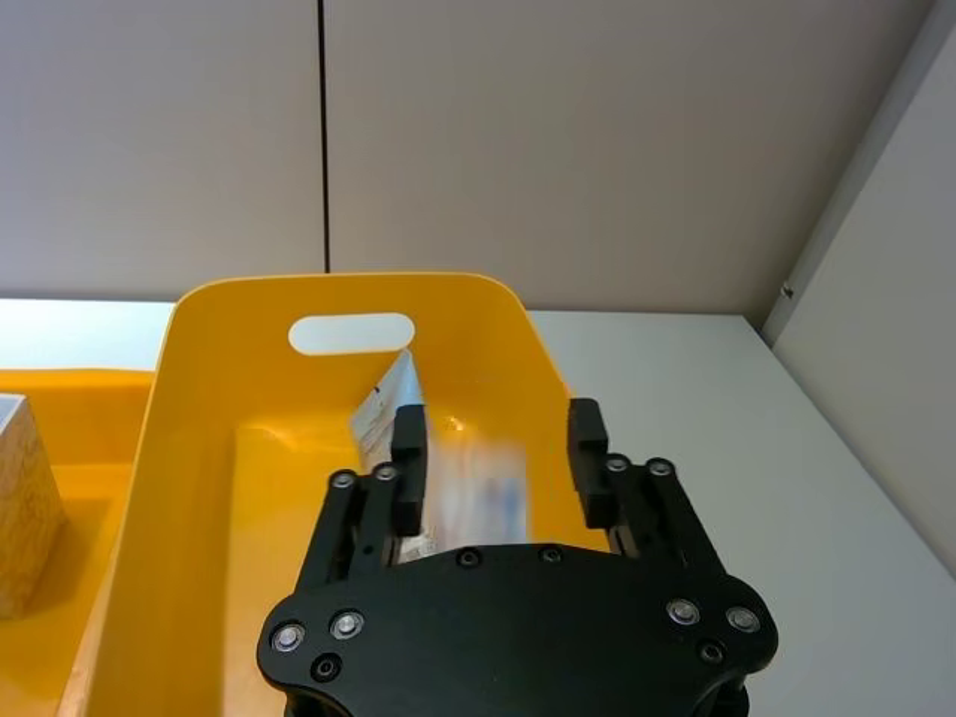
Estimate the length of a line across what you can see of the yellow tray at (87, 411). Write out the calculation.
Real size ≈ 14.1 cm
Edge pixels: (76, 371), (76, 653)
Apparent size = 653 - 371 = 282 px
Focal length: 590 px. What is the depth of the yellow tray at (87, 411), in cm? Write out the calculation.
Depth = focal length * real size / apparent size = 590 * 14.1 / 282 = 29.5 cm
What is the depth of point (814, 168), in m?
0.451
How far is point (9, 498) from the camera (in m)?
0.263
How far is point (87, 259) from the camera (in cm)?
45.1
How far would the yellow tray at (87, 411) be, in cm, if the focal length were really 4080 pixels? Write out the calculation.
Depth = focal length * real size / apparent size = 4080 * 14.1 / 282 = 204.0 cm
